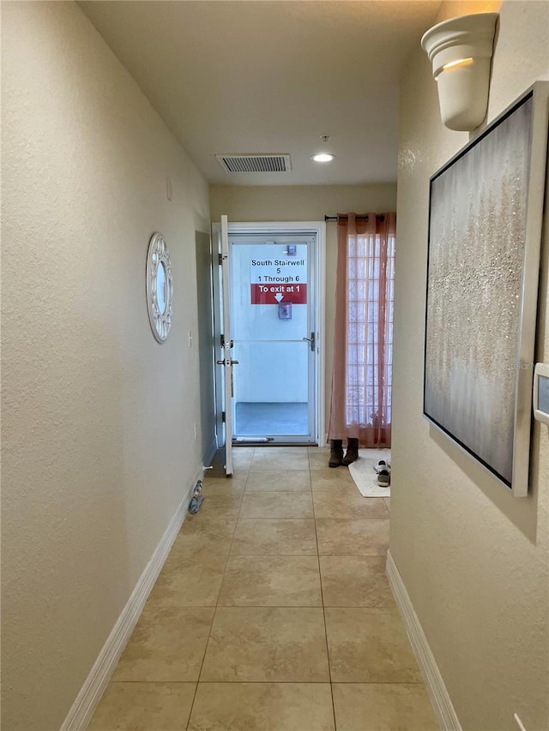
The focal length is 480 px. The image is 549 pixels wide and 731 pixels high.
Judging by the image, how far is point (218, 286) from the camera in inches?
177

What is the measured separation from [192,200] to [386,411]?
97.9 inches

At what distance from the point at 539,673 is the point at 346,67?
85.9 inches

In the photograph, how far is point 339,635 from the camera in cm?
206

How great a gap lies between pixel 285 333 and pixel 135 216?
103 inches

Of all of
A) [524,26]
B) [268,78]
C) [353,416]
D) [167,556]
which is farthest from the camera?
[353,416]

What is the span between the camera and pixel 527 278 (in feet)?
3.15

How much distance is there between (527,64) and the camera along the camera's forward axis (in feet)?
3.34

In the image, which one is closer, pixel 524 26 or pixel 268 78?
pixel 524 26

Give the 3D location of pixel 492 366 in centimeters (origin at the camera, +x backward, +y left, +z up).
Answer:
(-114, -52, 0)

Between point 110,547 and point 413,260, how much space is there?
1.67 metres

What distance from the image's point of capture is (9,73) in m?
1.21

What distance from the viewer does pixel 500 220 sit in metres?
1.10

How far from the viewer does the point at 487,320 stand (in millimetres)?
1174

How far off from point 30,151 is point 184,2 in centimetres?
76

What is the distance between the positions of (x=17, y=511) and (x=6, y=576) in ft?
0.51

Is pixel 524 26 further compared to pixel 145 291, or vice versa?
pixel 145 291

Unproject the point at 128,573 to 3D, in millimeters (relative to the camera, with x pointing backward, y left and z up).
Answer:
(-2068, 634, -904)

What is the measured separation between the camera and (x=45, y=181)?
1.39 meters

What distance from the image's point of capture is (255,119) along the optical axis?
262cm

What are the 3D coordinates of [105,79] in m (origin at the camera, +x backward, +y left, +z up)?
(-1.86, 0.66, 1.12)

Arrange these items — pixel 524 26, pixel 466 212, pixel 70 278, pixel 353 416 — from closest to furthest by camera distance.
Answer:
pixel 524 26 < pixel 466 212 < pixel 70 278 < pixel 353 416

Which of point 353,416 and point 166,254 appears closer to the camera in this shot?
point 166,254
